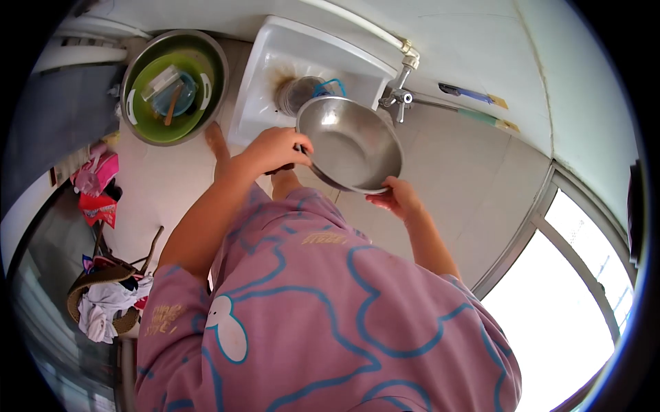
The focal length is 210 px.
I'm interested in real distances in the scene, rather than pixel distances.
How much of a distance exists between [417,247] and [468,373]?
0.296 metres

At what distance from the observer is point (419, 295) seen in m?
0.182

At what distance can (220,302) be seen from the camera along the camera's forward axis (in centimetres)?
15.0

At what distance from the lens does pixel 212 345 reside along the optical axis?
0.373 ft

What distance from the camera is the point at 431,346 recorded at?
13.5cm

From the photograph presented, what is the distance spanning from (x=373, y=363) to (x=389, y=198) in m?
0.391

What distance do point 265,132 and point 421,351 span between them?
0.376 m

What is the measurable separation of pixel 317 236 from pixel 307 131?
0.314m

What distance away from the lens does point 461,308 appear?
16.9 centimetres

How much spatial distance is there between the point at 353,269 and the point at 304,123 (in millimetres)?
364

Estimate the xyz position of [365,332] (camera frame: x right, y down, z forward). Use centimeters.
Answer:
(3.8, 10.4, 15.9)

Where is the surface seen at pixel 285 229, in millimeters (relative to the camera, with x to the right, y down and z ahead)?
(-49, 23, 287)

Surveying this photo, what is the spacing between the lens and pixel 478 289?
54.6cm

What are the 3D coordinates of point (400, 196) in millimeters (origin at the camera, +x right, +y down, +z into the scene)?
(165, -34, 421)

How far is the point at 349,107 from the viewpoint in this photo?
506 millimetres

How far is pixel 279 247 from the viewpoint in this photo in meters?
0.243

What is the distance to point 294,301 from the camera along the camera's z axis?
0.527ft
